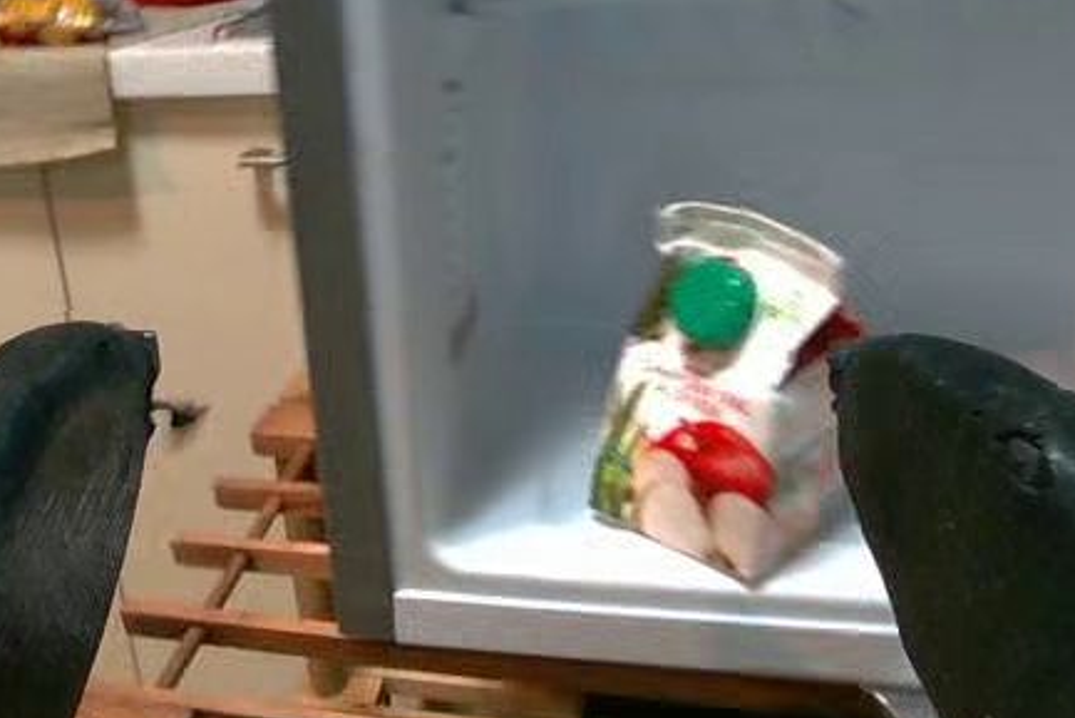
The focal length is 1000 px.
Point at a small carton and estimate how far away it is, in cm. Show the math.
Pixel: (716, 455)
Edge pixels: (695, 554), (786, 226)
Size in pixels = sqrt((786 - 695)^2 + (554 - 226)^2) = 340 px
Actual size ≈ 11.5 cm
Depth = focal length * actual size / size in pixels = 1000 * 11.5 / 340 = 33.8 cm
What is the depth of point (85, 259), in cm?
84.5
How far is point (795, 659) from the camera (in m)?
0.33
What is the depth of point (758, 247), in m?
0.33
